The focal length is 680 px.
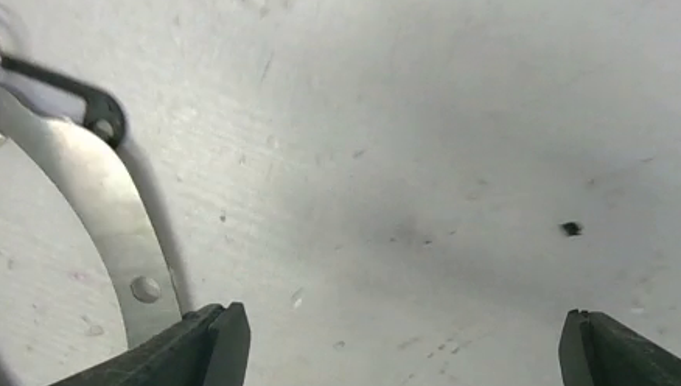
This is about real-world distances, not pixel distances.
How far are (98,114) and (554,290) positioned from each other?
150 mm

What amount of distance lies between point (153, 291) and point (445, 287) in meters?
0.094

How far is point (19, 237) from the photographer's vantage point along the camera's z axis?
22.1cm

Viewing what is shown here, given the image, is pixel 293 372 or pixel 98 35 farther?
pixel 293 372

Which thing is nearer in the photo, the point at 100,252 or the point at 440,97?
the point at 440,97

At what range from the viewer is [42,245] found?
0.221 m

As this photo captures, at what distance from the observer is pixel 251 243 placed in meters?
0.215

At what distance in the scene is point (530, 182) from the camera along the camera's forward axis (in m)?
0.202

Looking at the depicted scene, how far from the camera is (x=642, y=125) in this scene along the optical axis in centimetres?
19.5

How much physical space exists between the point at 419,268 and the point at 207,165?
7.2cm

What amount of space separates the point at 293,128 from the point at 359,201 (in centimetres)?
3.0

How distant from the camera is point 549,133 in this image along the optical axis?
0.198 meters

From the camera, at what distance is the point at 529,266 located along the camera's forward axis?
209mm

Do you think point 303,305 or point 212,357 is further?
point 303,305

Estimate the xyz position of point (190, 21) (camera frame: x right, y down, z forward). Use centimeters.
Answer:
(-4.2, -4.8, 20.0)

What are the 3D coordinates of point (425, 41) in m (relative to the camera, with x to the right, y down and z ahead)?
(0.025, -0.043, 0.195)

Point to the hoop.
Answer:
(95, 196)

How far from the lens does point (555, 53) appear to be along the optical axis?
192 mm
